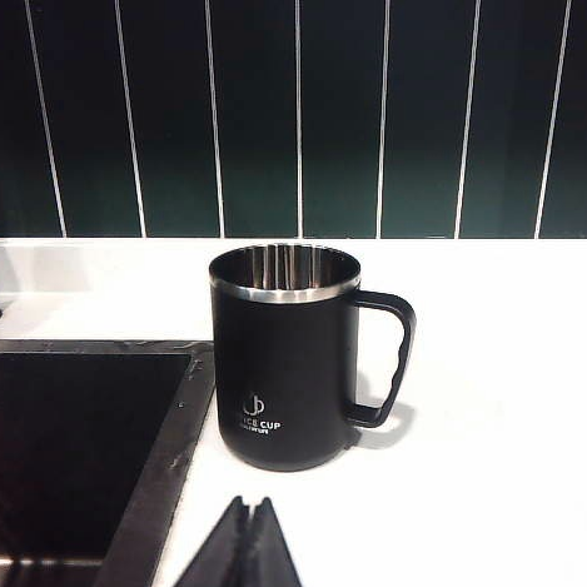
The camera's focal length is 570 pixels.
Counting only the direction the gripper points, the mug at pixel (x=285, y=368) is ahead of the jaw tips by 6.5 inches.
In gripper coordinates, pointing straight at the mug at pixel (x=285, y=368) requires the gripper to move down.
